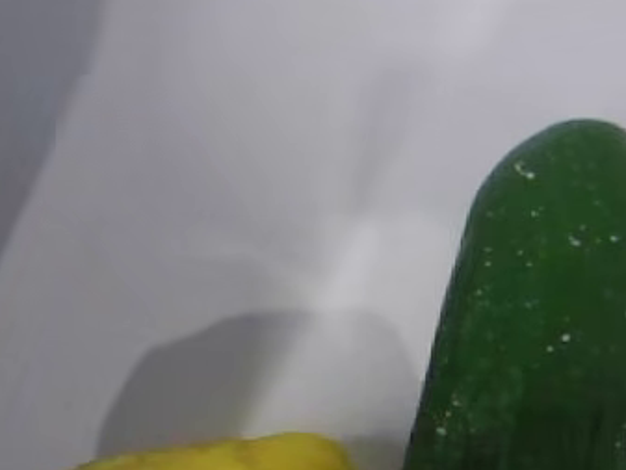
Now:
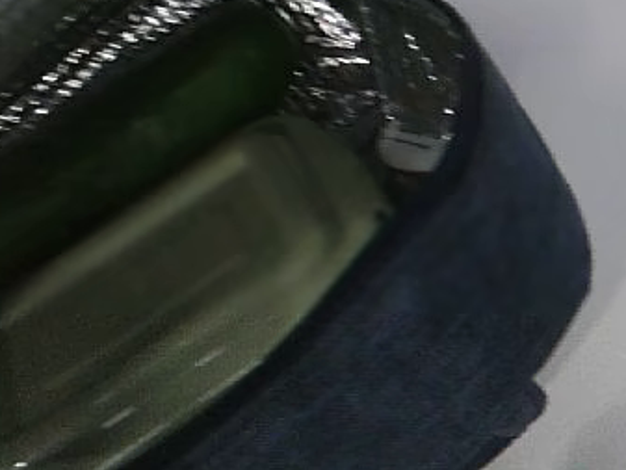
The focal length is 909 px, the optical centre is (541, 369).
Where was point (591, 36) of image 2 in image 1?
out of view
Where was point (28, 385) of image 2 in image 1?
out of view
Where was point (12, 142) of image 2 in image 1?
out of view
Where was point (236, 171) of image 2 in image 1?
out of view
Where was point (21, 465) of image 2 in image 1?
out of view
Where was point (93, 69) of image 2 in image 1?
out of view
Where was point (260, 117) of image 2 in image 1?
out of view
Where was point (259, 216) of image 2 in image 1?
out of view
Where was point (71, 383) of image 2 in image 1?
out of view
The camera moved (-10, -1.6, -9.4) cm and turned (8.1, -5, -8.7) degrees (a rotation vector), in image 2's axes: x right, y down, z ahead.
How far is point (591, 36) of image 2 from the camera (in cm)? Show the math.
Same point in image 1: out of view, so can't triangulate
Estimated depth ≈ 34.0 cm
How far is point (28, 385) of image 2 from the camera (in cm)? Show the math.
Same point in image 1: out of view, so can't triangulate
Estimated depth ≈ 25.4 cm
